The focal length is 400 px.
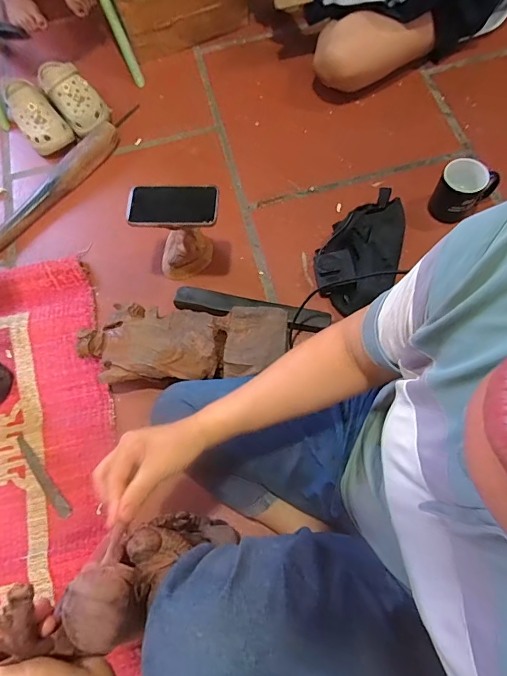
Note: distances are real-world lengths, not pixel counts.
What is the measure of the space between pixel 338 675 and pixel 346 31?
1038 millimetres

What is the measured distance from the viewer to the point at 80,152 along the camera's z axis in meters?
0.89

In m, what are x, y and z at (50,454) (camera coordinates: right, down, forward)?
(-0.361, 0.207, 0.719)

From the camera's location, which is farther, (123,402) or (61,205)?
(61,205)

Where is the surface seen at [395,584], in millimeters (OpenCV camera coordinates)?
(131, 227, 372)

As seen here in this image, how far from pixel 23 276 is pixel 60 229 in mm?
140

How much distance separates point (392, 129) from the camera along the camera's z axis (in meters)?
0.92

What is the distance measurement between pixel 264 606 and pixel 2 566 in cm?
60.1

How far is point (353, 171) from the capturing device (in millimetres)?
906

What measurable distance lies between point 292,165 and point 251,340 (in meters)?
0.49

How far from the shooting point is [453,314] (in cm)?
25.3

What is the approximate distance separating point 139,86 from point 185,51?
14.3cm

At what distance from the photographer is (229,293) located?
81.3cm

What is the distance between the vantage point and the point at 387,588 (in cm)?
36.3

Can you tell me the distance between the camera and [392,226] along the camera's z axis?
29.86 inches

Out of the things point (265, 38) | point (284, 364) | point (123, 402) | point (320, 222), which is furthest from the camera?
point (265, 38)

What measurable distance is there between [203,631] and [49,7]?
1.46 metres

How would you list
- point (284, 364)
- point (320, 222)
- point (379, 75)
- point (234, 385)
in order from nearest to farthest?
point (284, 364), point (234, 385), point (320, 222), point (379, 75)

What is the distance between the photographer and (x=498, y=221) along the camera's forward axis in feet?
0.77

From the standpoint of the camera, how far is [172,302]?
80.6 cm

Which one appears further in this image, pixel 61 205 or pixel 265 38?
pixel 265 38

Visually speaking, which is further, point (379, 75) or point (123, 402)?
point (379, 75)

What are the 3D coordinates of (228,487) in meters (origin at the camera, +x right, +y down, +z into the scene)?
(-0.037, 0.225, 0.609)
